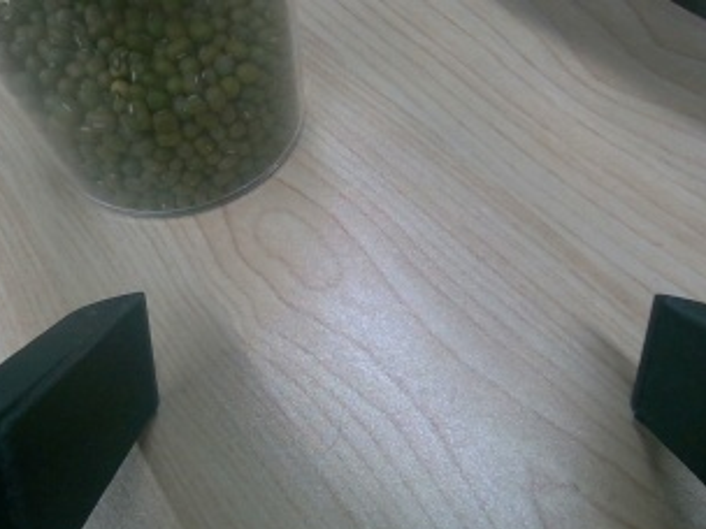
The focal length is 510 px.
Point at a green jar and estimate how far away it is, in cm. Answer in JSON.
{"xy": [154, 80], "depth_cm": 7.4}
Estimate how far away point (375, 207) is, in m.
0.095
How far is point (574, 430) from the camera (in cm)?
7.6
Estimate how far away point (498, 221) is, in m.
0.094
